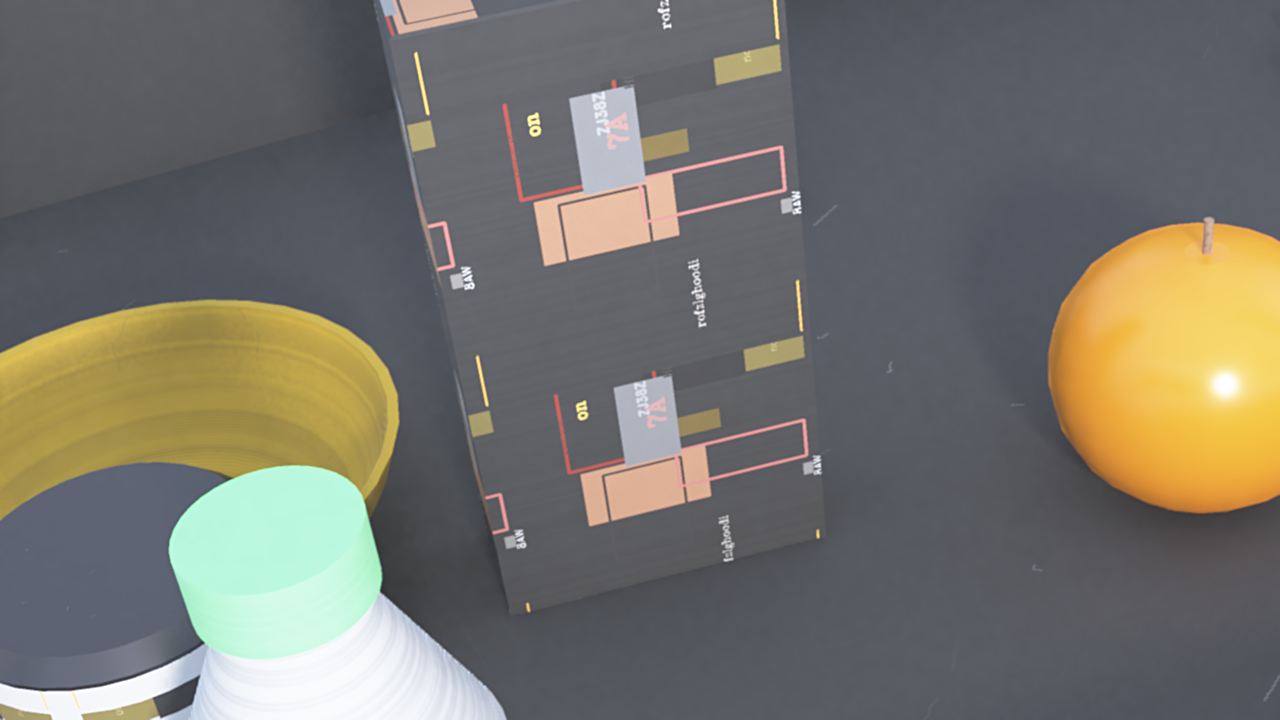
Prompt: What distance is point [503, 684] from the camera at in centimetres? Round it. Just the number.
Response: 51

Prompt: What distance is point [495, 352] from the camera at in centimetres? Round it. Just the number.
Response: 48

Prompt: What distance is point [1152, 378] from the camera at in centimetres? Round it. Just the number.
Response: 49

